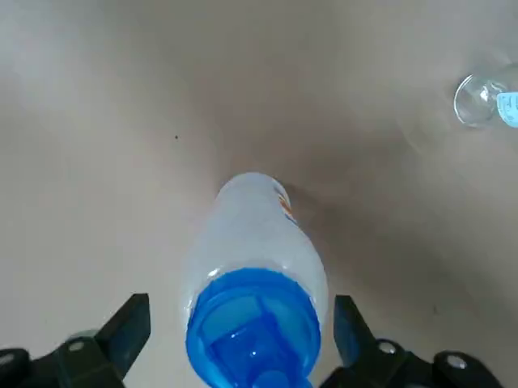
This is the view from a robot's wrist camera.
fingertips—the cap near (253, 331) distance, in cm? No need to be exact.
The gap is 4 cm.
